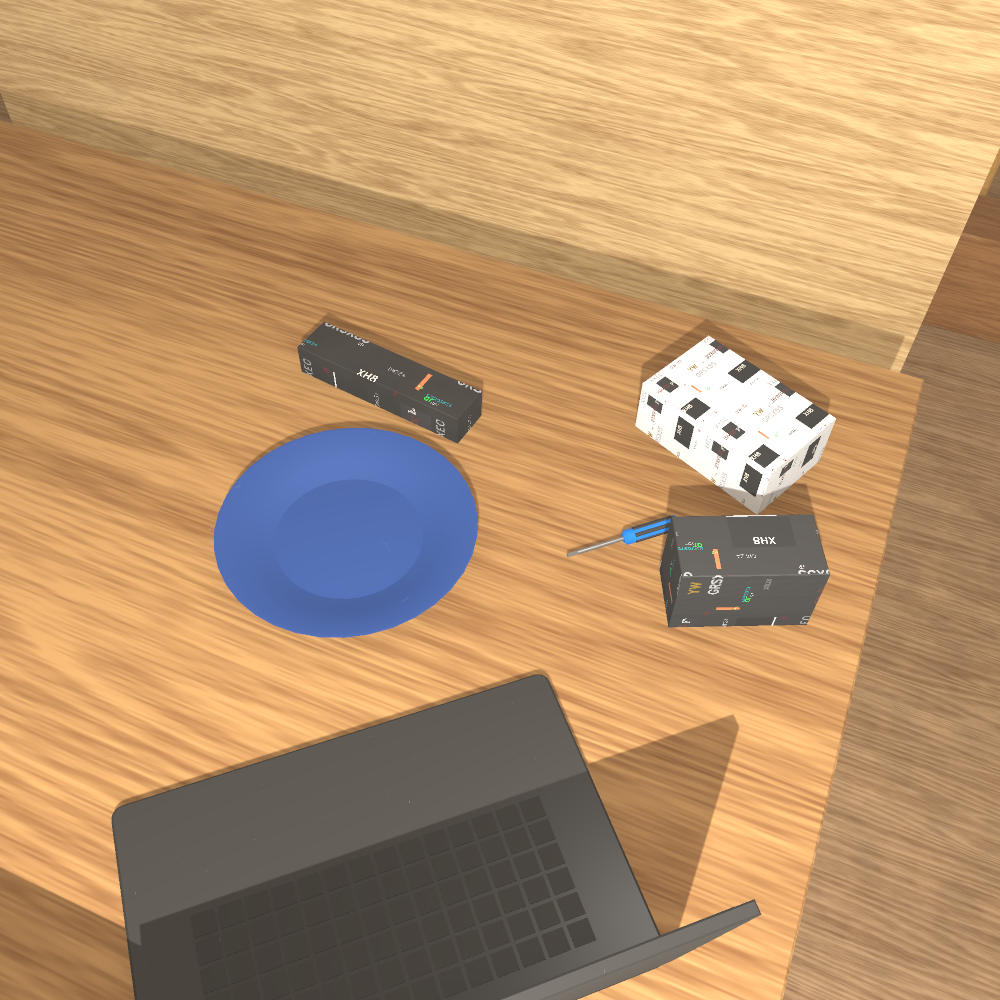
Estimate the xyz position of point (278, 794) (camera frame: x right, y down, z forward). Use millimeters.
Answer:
(-168, 223, 780)

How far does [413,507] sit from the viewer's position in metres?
0.964

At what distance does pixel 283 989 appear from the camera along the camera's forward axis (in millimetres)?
694

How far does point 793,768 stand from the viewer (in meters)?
0.812

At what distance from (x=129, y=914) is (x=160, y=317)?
64.7 cm

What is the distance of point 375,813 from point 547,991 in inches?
11.61

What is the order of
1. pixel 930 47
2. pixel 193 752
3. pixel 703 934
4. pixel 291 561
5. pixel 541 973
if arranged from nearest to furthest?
1. pixel 703 934
2. pixel 541 973
3. pixel 193 752
4. pixel 291 561
5. pixel 930 47

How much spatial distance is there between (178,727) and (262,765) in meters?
0.084

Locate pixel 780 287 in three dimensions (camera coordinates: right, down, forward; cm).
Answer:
(40.0, -30.3, 146.6)

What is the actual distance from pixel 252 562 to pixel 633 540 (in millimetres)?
343

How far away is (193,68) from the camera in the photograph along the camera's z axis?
159.7 cm

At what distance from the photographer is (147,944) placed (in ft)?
2.333

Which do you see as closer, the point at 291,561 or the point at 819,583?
the point at 819,583

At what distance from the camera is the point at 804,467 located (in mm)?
988

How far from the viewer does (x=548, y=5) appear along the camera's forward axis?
4.252 ft

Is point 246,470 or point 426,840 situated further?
point 246,470

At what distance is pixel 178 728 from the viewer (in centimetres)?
82.5
